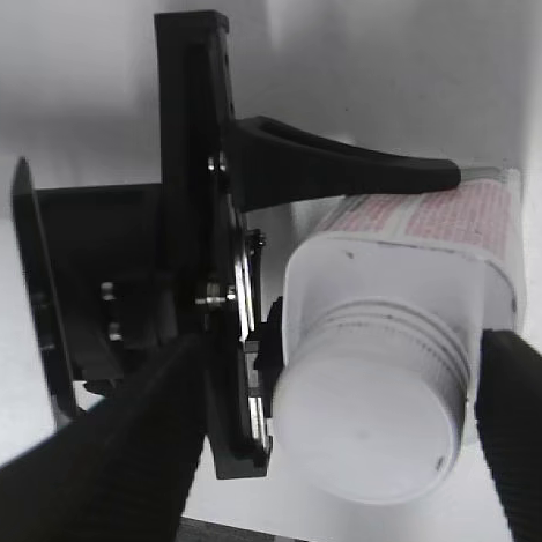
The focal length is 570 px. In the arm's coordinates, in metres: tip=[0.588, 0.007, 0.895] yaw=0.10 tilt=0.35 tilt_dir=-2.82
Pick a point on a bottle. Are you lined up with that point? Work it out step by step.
Bottle: at (421, 247)
Spot straight below the gripper: (342, 375)
Offset right in the image: about 0.011 m
Offset up in the image: about 0.023 m
Image right, in the arm's axes = (cos(yaw), sin(yaw)) = (cos(0.10), sin(0.10)) = (0.995, 0.100)
Image up, in the arm's axes = (-sin(yaw), cos(yaw)) = (-0.100, 0.995)
Move = offset right * image right + offset up * image up = 0.011 * (0.995, 0.100) + 0.023 * (-0.100, 0.995) = (0.009, 0.024) m
Goal = tip + move = (0.588, 0.007) + (0.009, 0.024) = (0.597, 0.031) m
Distance to move = sqrt(0.009^2 + 0.024^2) = 0.026 m
Lined up (within 0.02 m)? 0.026 >= 0.02, so no
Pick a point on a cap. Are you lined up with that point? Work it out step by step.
Cap: at (370, 422)
Spot straight below the gripper: (342, 375)
Offset right in the image: about 0.009 m
Offset up in the image: about 0.003 m
Image right, in the arm's axes = (cos(yaw), sin(yaw)) = (cos(0.10), sin(0.10)) = (0.995, 0.100)
Image up, in the arm's axes = (-sin(yaw), cos(yaw)) = (-0.100, 0.995)
Move = offset right * image right + offset up * image up = 0.009 * (0.995, 0.100) + 0.003 * (-0.100, 0.995) = (0.009, 0.004) m
Goal = tip + move = (0.588, 0.007) + (0.009, 0.004) = (0.597, 0.011) m
Distance to move = sqrt(0.009^2 + 0.004^2) = 0.010 m
Lined up (within 0.02 m)? 0.010 < 0.02, so yes
